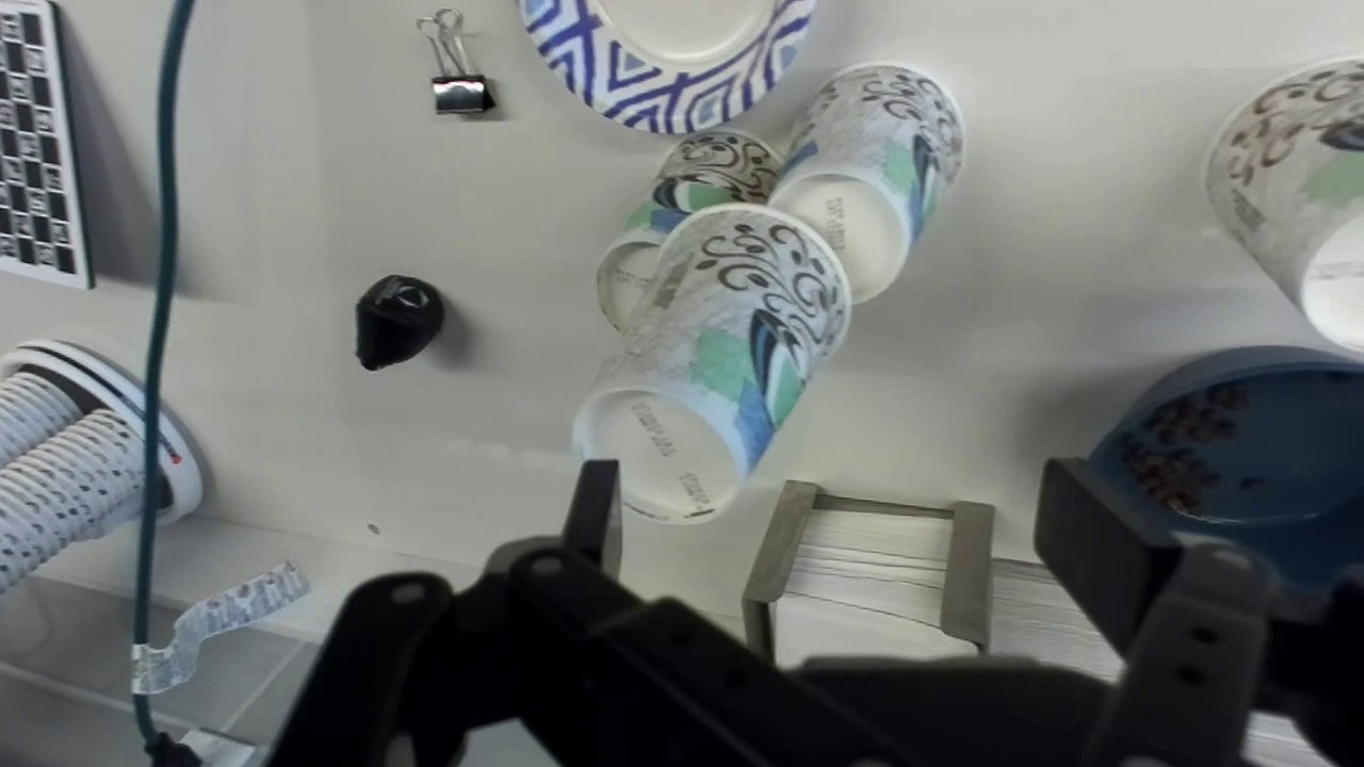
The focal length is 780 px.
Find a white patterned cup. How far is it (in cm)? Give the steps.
Position in the image: (736, 331)
Edges: (636, 310), (788, 415)
Apparent size = √((788 - 636)² + (415 - 310)²) = 185 px
Physical size ≈ 6.6 cm
Depth = focal length × physical size / apparent size = 780 × 6.6 / 185 = 27.8 cm
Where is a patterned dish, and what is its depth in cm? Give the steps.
Position in the image: (665, 88)
Edges: (549, 67), (789, 67)
Apparent size = 789 - 549 = 240 px
Physical size ≈ 12.3 cm
Depth = focal length × physical size / apparent size = 780 × 12.3 / 240 = 40.0 cm
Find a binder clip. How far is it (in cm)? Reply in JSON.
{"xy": [461, 92], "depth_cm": 45.3}
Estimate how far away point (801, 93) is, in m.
0.398
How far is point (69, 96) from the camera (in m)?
0.565
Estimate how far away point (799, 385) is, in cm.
28.7
